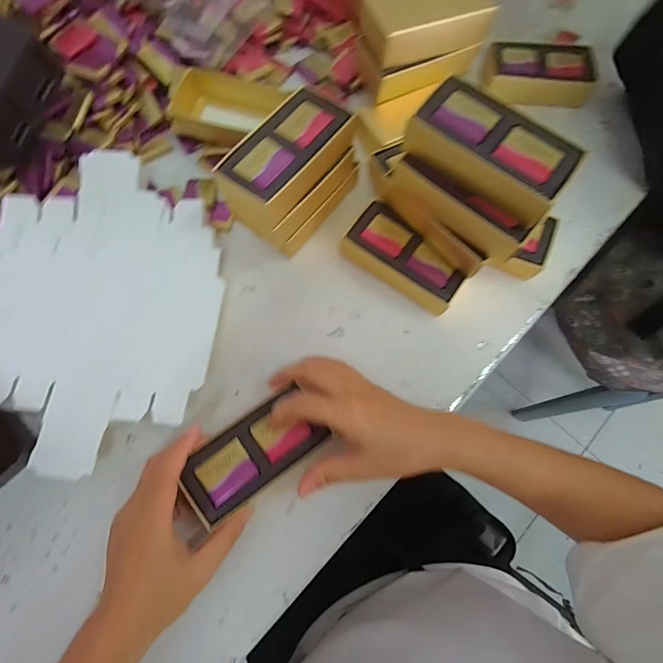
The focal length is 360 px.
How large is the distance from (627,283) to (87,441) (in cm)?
70.7

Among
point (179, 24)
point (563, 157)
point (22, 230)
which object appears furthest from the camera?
point (179, 24)

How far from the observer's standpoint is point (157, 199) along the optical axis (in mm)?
339

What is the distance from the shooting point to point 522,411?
97.4 centimetres

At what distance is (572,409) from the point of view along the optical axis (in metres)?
0.827

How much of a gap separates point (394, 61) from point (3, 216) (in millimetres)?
382

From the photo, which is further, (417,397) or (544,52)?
(544,52)

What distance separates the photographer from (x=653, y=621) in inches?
7.64

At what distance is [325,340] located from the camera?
338 millimetres

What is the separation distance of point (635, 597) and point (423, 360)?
201mm

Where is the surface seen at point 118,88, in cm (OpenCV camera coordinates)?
(-21.9, -24.9, 36.7)

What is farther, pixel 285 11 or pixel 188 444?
pixel 285 11

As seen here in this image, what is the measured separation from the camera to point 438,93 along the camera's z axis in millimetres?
260

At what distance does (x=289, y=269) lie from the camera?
35.4 cm

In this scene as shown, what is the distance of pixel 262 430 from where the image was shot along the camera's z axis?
0.281m

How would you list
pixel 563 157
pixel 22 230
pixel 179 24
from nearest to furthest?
pixel 563 157
pixel 22 230
pixel 179 24

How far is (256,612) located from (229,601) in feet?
0.072

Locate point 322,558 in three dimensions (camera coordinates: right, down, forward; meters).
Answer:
(-0.007, 0.179, 0.282)

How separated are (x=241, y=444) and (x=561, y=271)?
0.345 metres

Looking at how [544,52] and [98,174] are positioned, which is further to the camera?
[544,52]

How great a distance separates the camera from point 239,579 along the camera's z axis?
27.7cm

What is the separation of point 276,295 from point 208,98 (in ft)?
0.784

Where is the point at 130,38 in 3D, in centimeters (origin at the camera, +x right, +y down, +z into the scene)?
(-21.5, -31.3, 38.3)
